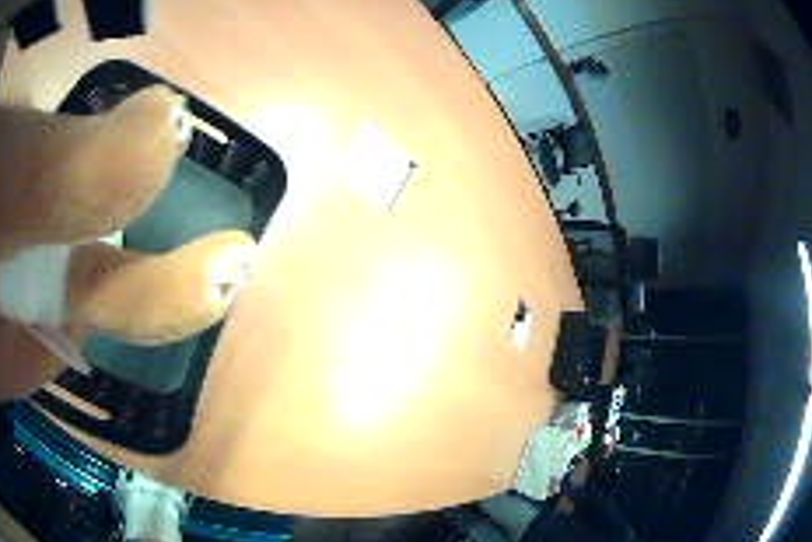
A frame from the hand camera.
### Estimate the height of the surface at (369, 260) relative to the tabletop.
0 mm

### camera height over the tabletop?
419 mm

